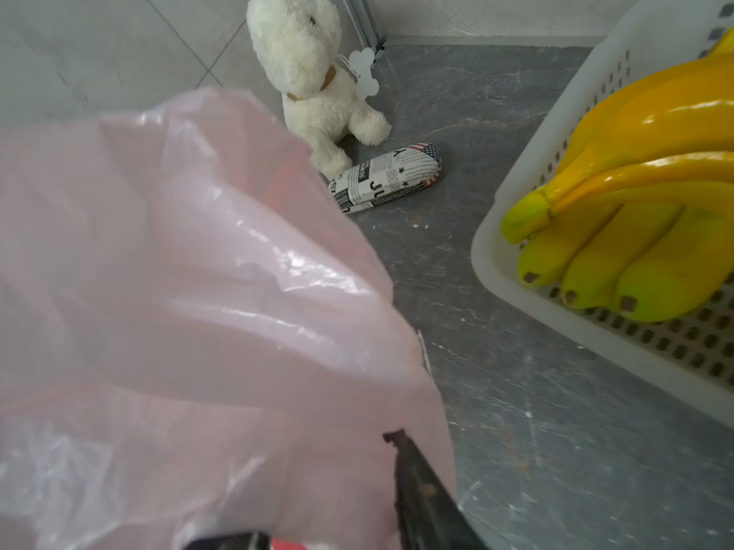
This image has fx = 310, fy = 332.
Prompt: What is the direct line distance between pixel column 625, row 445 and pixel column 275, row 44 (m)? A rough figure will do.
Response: 0.47 m.

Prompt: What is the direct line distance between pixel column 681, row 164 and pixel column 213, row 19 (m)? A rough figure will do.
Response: 0.55 m.

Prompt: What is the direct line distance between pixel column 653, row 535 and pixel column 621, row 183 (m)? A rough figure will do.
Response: 0.22 m.

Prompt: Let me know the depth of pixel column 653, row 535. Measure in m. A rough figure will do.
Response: 0.22 m.

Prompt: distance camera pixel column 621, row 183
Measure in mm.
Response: 190 mm.

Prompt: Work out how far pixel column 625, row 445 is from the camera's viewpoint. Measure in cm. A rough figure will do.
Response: 25 cm.

